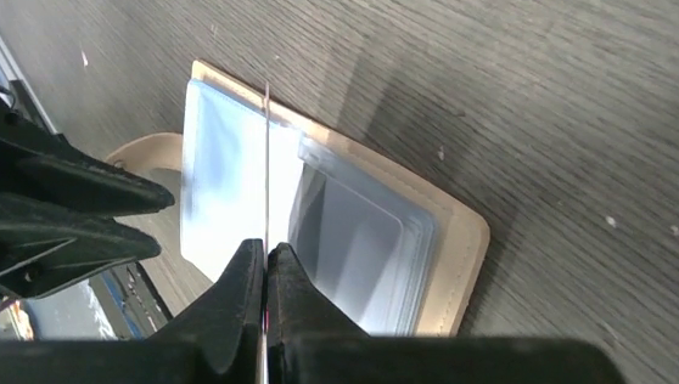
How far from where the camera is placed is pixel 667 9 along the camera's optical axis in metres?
0.10

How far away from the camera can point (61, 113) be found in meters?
0.43

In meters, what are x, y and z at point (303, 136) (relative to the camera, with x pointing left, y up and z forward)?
(0.013, 0.019, 0.182)

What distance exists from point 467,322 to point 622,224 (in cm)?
5.3

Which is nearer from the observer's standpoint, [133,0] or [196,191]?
[196,191]

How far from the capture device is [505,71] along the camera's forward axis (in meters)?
0.13

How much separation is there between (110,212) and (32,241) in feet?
0.12

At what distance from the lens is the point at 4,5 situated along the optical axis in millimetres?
503

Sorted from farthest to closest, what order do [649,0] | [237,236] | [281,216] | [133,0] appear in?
[133,0] → [237,236] → [281,216] → [649,0]

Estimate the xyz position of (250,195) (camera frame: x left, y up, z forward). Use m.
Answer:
(0.037, -0.001, 0.211)

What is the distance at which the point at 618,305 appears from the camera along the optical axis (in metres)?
0.12

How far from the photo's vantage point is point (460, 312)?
147 millimetres

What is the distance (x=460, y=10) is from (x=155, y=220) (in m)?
0.24

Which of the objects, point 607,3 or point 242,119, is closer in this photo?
point 607,3

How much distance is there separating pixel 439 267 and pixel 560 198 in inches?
1.41

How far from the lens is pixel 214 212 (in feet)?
0.76

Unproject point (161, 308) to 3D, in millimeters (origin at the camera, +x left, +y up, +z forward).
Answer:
(120, -78, 343)

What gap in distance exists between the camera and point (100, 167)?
0.23 metres

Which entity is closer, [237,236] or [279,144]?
[279,144]

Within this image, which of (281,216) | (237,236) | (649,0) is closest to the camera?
(649,0)

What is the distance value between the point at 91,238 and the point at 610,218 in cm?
19.4

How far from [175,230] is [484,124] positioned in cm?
21.0

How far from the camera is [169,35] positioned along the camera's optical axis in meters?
0.25
